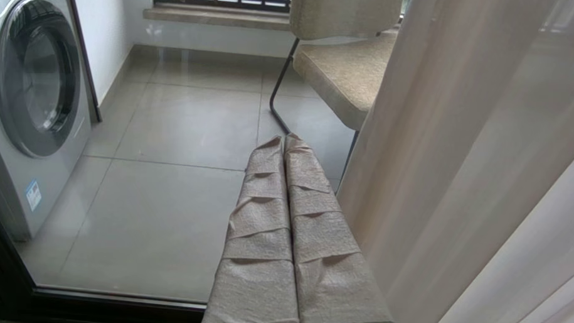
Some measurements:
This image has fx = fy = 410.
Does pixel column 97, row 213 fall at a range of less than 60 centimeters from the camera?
nope
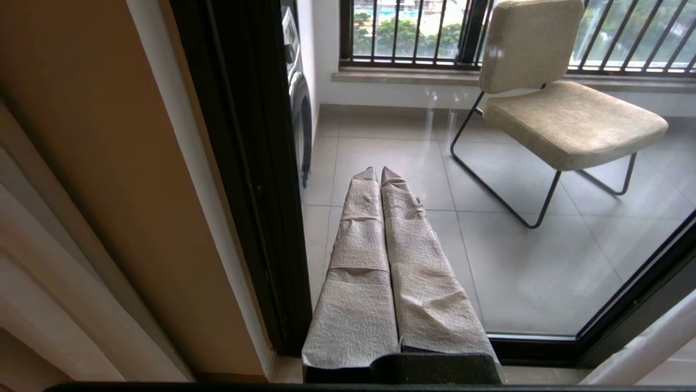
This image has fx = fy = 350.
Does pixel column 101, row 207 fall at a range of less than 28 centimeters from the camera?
nope
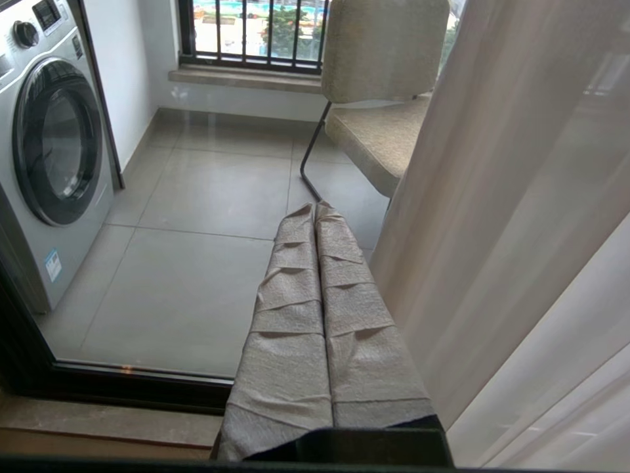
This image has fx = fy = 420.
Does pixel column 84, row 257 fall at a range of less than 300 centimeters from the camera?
yep
